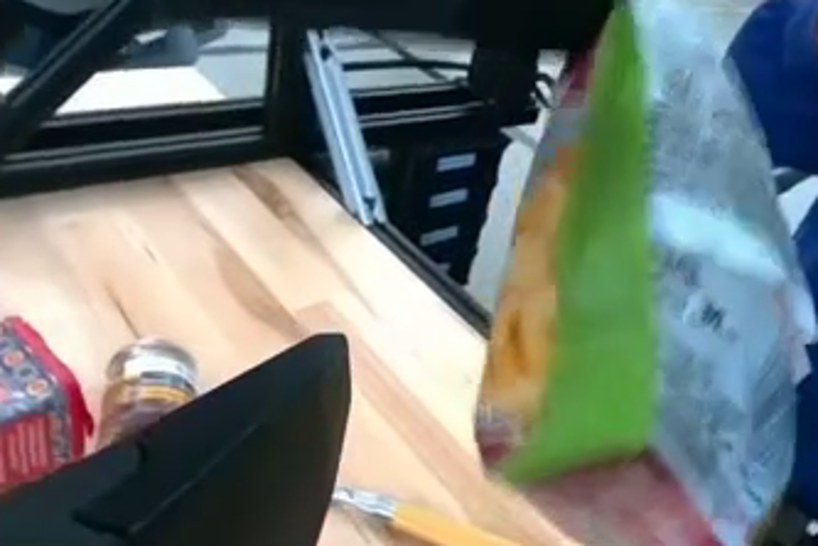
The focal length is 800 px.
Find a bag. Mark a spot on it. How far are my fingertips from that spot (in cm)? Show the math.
Where the fingertips would meet: at (596, 362), depth ≈ 11.0 cm
Bag: at (654, 318), depth ≈ 9.5 cm
Forward = object depth − fingertip depth = 9.5 − 11.0 = -1.5 cm
Right of the fingertips ≈ 0.6 cm
Down from the fingertips ≈ -0.8 cm
Total distance = √(forward² + right² + down²) = √((-1.5)² + 0.6² + (-0.8)²) = 1.8 cm
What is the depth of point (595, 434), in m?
0.090
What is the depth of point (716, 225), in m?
0.106
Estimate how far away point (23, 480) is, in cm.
32.1
